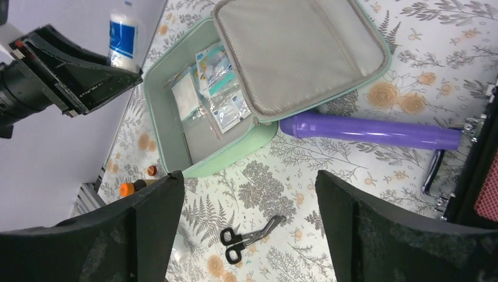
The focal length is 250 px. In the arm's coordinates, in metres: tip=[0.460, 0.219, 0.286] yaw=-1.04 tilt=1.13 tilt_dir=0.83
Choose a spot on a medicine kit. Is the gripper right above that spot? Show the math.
Medicine kit: at (301, 60)
Going straight down, the gripper lands at: (350, 181)
Error right in the image ≈ -0.046 m
Error up in the image ≈ 0.184 m
Image right, in the arm's axes = (cos(yaw), sin(yaw)) = (cos(-1.04), sin(-1.04)) = (0.506, -0.862)
Image up, in the arm's axes = (-sin(yaw), cos(yaw)) = (0.862, 0.506)
Move = error right * image right + error up * image up = -0.046 * (0.506, -0.862) + 0.184 * (0.862, 0.506) = (0.135, 0.133) m
Goal = tip + move = (0.460, 0.219) + (0.135, 0.133) = (0.595, 0.352) m
Distance to move = sqrt(0.135^2 + 0.133^2) = 0.190 m
Lined up (within 0.02 m)? 0.190 >= 0.02, so no
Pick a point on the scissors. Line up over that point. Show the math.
Scissors: at (231, 239)
Going straight down, the gripper lands at: (350, 181)
Error right in the image ≈ -0.223 m
Error up in the image ≈ -0.106 m
Image right, in the arm's axes = (cos(yaw), sin(yaw)) = (cos(-1.04), sin(-1.04)) = (0.506, -0.862)
Image up, in the arm's axes = (-sin(yaw), cos(yaw)) = (0.862, 0.506)
Move = error right * image right + error up * image up = -0.223 * (0.506, -0.862) + (-0.106) * (0.862, 0.506) = (-0.204, 0.139) m
Goal = tip + move = (0.460, 0.219) + (-0.204, 0.139) = (0.256, 0.358) m
Distance to move = sqrt((-0.204)^2 + 0.139^2) = 0.247 m
Lined up already (within 0.02 m)? 0.247 >= 0.02, so no
